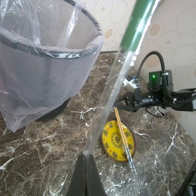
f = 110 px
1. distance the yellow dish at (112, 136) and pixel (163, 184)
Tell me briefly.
Roughly 0.239 metres in a straight line.
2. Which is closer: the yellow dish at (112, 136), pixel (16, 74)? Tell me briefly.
Pixel (16, 74) is the nearer one.
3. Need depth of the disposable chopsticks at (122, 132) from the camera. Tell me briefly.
The disposable chopsticks at (122, 132) sits about 0.437 metres away.
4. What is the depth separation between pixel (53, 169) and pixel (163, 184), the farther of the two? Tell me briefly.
Estimated 0.131 metres.
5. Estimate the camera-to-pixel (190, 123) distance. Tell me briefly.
I'd say 0.698 metres.
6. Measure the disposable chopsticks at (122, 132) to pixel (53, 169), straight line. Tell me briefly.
Looks like 0.267 metres.
